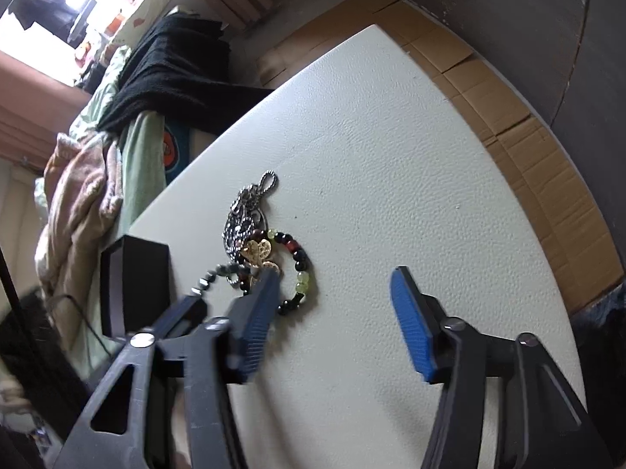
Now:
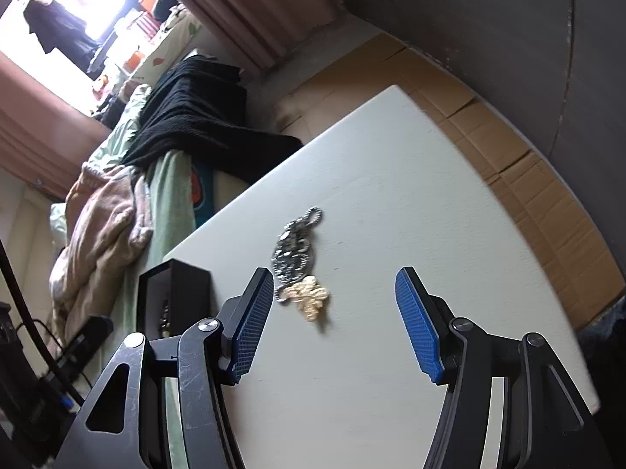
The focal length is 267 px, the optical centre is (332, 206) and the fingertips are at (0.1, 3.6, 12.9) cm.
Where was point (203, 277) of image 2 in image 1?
[160, 252]
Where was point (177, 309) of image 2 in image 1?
[131, 288]
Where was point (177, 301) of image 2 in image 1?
[131, 280]
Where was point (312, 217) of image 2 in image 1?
[267, 183]
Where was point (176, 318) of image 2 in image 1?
[130, 301]
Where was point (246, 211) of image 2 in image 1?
[203, 174]
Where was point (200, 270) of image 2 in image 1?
[157, 244]
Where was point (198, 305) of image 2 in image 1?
[157, 282]
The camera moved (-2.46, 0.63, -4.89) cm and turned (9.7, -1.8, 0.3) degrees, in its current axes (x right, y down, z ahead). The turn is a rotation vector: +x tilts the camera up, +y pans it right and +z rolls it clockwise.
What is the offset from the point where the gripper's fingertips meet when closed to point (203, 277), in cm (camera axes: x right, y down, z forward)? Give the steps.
Match in image 1: (160, 252)
Lens distortion: too large to triangulate
Depth ≈ 28.8 cm
Right of the camera ≈ -15.6 cm
Down from the camera ≈ 8.7 cm
From the fingertips = (right, down, depth) − fingertips = (-15.6, 8.7, 28.8) − (0.1, 3.6, 12.9) = (-15.7, 5.1, 15.9) cm
Between the fingers? no
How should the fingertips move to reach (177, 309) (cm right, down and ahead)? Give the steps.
Match in image 1: (131, 288)
Lens distortion: too large to triangulate
Depth ≈ 23.4 cm
Right of the camera ≈ -16.6 cm
Down from the camera ≈ 11.0 cm
From the fingertips = (right, down, depth) − fingertips = (-16.6, 11.0, 23.4) − (0.1, 3.6, 12.9) = (-16.7, 7.4, 10.5) cm
Between the fingers? no
